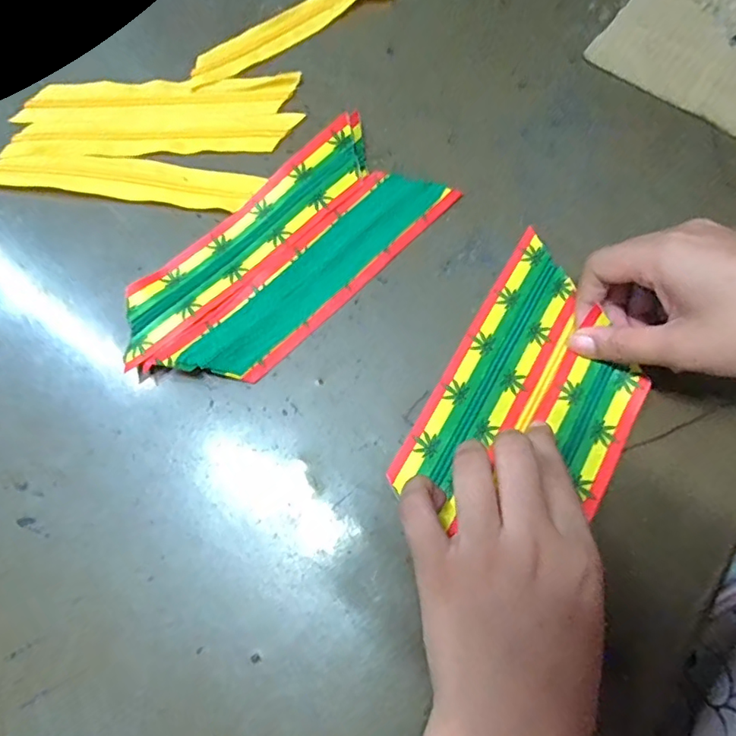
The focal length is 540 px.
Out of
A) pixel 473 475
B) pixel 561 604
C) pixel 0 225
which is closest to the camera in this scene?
pixel 561 604

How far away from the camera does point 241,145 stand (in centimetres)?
34.5

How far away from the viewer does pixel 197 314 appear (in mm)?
298

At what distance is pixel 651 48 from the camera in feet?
1.224

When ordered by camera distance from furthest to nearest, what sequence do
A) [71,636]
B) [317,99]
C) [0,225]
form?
[317,99], [0,225], [71,636]

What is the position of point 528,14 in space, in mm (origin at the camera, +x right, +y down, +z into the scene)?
(118, -260, 386)

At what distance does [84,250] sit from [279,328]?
0.129 meters

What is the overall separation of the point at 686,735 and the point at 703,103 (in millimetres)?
386

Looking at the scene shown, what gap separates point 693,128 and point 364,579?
350 millimetres

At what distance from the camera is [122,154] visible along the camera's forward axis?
33.7cm

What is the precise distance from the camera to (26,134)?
346 mm

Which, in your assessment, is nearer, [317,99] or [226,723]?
[226,723]

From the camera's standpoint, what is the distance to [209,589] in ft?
0.857

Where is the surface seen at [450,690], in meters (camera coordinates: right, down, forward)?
(0.031, 0.119, 0.202)

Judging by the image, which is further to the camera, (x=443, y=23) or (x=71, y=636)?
(x=443, y=23)

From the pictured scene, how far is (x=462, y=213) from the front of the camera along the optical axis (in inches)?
13.01

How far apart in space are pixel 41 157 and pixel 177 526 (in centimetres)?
24.8

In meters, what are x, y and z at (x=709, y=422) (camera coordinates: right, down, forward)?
(0.182, 0.029, 0.286)

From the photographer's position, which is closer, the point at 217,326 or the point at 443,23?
the point at 217,326

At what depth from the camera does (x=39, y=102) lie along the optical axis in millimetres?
353

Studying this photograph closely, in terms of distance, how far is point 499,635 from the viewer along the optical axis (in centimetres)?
20.2

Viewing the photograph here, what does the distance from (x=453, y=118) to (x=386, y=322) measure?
0.156 m

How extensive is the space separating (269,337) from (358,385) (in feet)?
0.186
